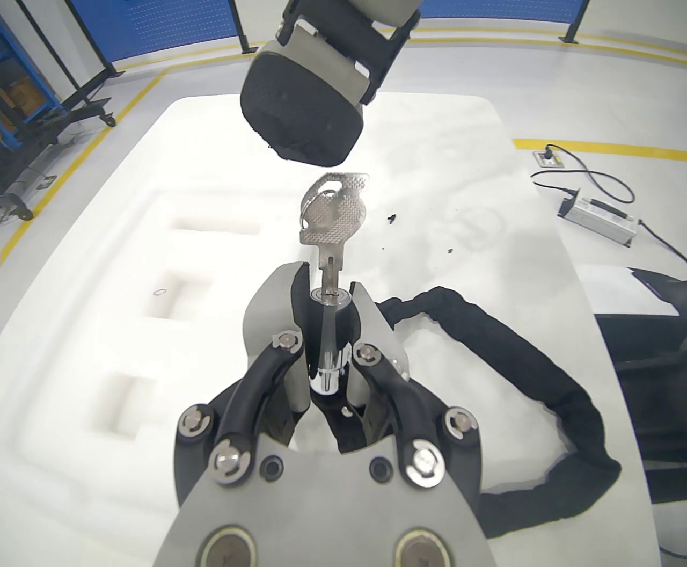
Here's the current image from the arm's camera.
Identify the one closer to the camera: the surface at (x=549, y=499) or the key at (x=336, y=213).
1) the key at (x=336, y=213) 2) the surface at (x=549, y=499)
1) the key at (x=336, y=213)
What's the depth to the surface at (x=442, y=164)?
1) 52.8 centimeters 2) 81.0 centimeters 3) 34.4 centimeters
3) 34.4 centimeters
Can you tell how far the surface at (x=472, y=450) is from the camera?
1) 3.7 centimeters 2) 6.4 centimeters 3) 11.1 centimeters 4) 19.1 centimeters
2) 6.4 centimeters
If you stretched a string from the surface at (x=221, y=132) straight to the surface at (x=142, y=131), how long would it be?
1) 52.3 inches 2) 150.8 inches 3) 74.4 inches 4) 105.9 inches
3) 74.4 inches
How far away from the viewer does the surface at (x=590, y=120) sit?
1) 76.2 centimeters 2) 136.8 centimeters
2) 136.8 centimeters
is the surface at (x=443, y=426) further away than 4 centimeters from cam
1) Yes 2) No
1) Yes
